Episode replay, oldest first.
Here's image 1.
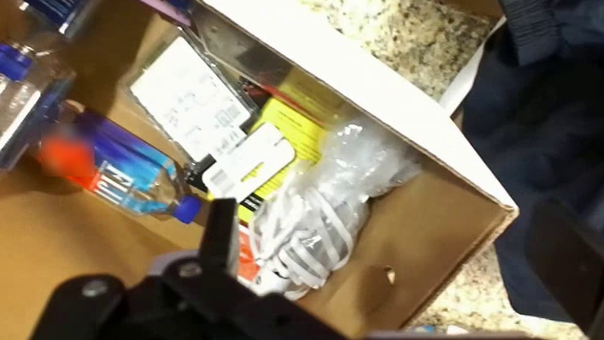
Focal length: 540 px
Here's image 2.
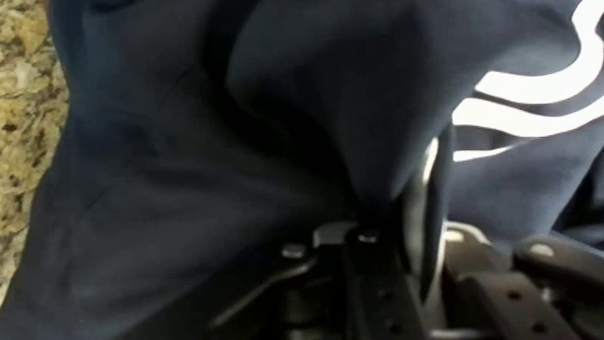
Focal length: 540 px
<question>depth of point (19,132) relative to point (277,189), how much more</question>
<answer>7.2 inches</answer>
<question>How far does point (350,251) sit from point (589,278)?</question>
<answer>1.9 inches</answer>
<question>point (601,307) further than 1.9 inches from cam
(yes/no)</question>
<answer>Yes</answer>
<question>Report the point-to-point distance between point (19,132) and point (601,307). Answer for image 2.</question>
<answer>12.8 inches</answer>
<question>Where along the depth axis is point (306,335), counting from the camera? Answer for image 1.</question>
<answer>3.5 inches</answer>
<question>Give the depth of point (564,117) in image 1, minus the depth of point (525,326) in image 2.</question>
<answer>13.9 inches</answer>
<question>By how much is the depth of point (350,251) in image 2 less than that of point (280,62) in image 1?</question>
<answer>14.8 inches</answer>
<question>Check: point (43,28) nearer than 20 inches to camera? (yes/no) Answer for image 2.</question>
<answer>Yes</answer>
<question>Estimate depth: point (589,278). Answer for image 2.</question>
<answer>4.4 inches</answer>
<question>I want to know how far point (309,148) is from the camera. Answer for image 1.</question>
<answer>20.7 inches</answer>
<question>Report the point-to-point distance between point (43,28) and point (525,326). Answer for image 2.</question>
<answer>13.1 inches</answer>
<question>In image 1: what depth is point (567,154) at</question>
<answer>17.3 inches</answer>
